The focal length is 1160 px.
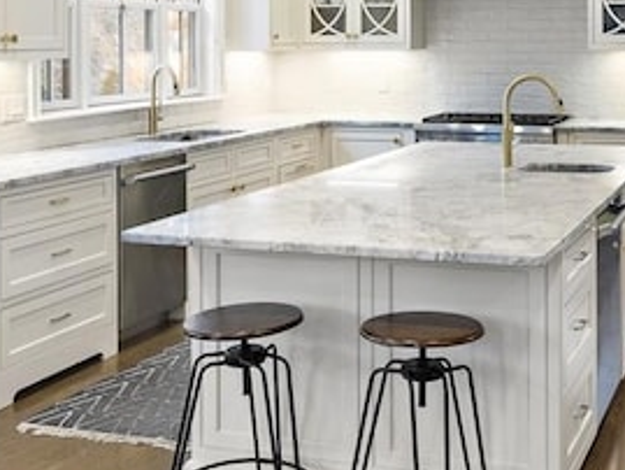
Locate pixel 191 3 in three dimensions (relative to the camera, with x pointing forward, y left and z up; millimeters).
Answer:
(7290, 739, 1432)

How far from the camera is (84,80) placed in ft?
20.3

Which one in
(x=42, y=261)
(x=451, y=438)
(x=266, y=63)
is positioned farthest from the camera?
(x=266, y=63)

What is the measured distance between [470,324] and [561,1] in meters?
5.00

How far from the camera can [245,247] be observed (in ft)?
10.4

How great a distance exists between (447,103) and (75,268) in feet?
11.6

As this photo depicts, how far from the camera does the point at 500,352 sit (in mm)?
3232

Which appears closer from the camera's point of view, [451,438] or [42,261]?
[451,438]

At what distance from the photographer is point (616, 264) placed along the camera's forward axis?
13.7ft

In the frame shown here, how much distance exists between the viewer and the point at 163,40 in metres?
6.97

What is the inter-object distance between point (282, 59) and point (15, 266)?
155 inches

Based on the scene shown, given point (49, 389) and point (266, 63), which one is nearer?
point (49, 389)

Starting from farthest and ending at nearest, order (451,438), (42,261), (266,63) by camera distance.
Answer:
(266,63)
(42,261)
(451,438)

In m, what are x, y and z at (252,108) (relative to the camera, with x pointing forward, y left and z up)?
(8.01, 0.40, 0.87)

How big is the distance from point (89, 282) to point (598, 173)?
7.40 ft

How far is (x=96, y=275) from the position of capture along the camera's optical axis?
5.29 m

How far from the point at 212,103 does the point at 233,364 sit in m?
4.45

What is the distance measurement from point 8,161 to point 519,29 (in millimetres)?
3789

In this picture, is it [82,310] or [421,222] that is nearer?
[421,222]

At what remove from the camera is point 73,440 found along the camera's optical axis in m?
4.25

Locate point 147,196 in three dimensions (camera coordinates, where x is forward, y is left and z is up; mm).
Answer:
(5619, 769, 184)

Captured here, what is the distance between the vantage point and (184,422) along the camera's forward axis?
3.27 metres

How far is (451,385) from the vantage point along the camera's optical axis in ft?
10.4
